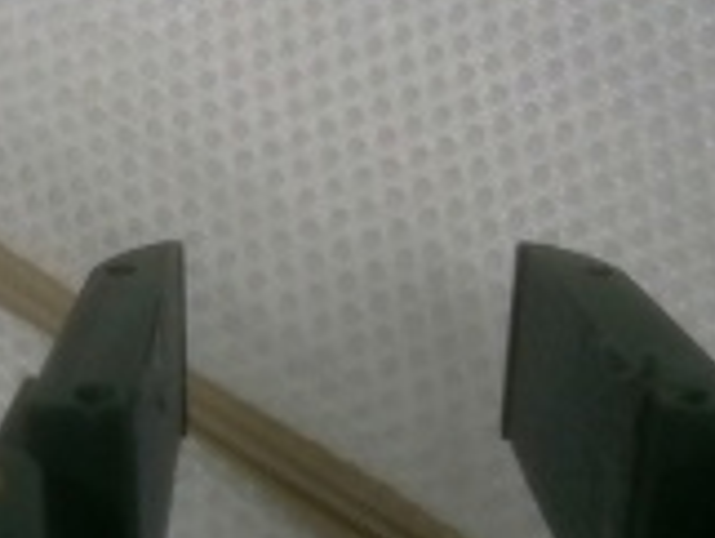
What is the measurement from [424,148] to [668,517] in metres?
0.080

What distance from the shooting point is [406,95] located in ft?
0.472

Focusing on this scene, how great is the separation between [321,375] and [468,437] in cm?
2.4

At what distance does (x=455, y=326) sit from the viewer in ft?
0.482

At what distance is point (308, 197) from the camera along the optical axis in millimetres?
147

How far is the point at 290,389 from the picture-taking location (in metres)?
0.149

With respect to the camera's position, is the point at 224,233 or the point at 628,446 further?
the point at 224,233

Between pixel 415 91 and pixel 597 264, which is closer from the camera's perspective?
pixel 597 264

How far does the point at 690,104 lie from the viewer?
0.142 meters

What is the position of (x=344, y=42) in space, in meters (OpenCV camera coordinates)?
(-0.002, -0.034, 0.144)

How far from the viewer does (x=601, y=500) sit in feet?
0.261

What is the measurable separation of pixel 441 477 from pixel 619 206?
4.8cm

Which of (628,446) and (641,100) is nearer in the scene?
(628,446)

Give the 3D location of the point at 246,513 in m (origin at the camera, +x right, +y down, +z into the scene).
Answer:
(-0.017, 0.038, 0.148)

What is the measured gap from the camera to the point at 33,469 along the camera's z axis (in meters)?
0.068

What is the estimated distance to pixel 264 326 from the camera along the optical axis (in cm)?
14.8

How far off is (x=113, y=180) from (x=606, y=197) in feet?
0.243

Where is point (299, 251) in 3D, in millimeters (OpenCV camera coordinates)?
(-9, -3, 147)

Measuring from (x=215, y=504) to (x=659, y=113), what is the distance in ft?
0.287

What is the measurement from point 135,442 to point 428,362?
0.079 m

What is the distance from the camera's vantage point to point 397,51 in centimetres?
14.3
